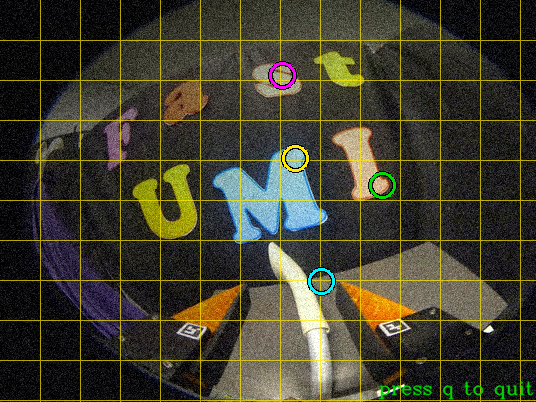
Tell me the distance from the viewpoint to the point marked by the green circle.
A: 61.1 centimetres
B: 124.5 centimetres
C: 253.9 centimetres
A
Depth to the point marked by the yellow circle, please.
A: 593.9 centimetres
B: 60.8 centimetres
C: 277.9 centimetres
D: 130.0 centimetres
B
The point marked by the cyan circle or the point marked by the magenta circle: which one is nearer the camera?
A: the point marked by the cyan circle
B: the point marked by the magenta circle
A
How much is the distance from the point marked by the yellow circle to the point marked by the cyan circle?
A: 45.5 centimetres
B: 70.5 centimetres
A
